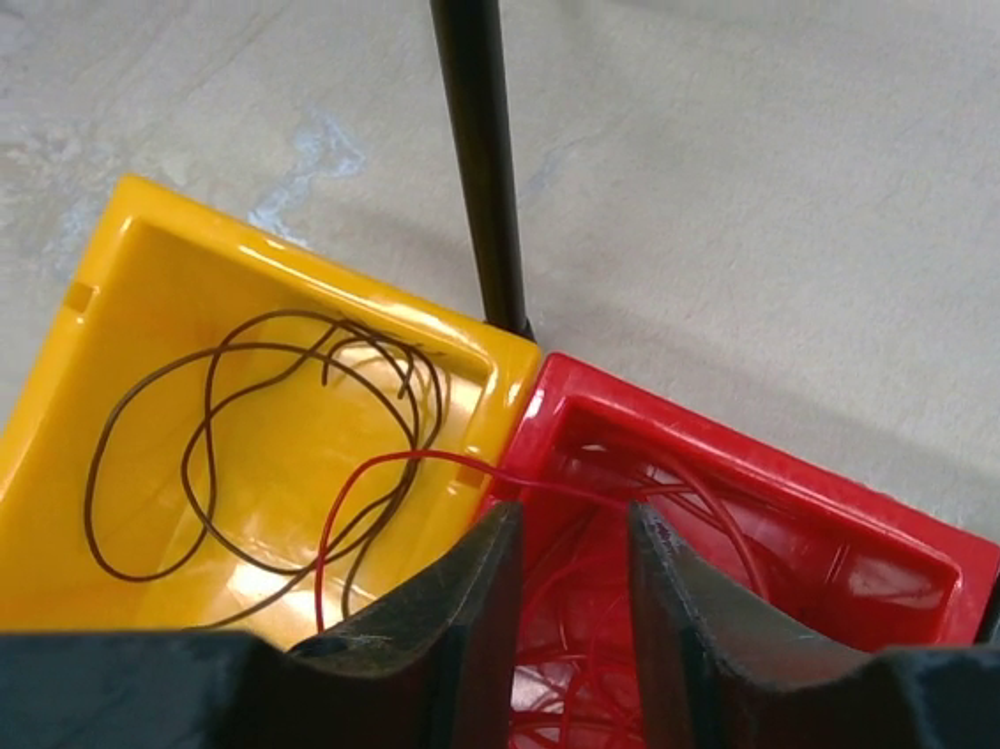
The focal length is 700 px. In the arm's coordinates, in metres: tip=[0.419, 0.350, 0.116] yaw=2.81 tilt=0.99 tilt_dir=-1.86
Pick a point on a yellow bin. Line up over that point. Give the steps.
Yellow bin: pixel (174, 272)
Spot straight below the gripper: (591, 517)
Offset right in the picture ≈ -0.107 m
Offset up in the picture ≈ 0.065 m
Picture right, in the arm's axes = (cos(yaw), sin(yaw)) = (cos(2.81), sin(2.81)) = (-0.946, 0.326)
Picture up, in the arm's axes = (-sin(yaw), cos(yaw)) = (-0.326, -0.946)
Move = offset right × picture right + offset up × picture up = -0.107 × (-0.946, 0.326) + 0.065 × (-0.326, -0.946) = (0.080, -0.096) m
New position = tip + move = (0.419, 0.350) + (0.080, -0.096) = (0.499, 0.254) m
Length of the move = √(0.080² + (-0.096)²) = 0.125 m
Already lined up (within 0.02 m)? 0.125 ≥ 0.02, so no
